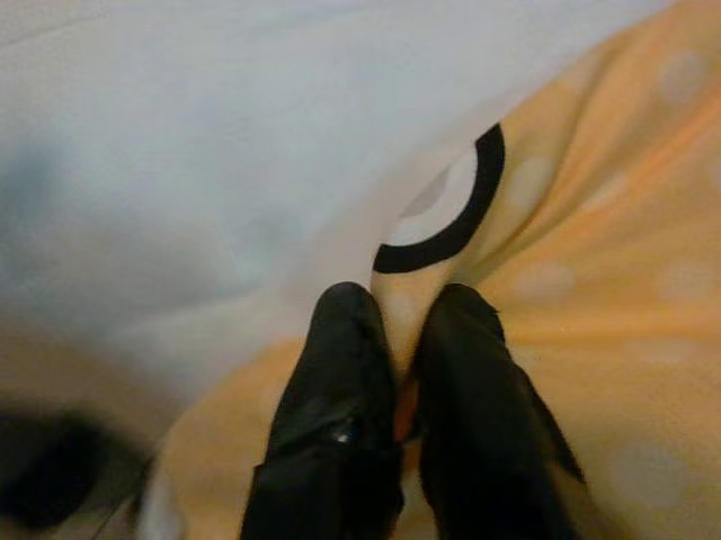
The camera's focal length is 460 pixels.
distance the surface at [679, 127] to the surface at [447, 167] - 4.8 cm.
depth of the surface at [683, 66] - 9.4 cm.
distance from camera to the surface at [665, 502] - 7.3 cm.
estimated depth of the surface at [77, 426] - 12.4 cm.
the surface at [447, 167] depth estimate - 10.0 cm.
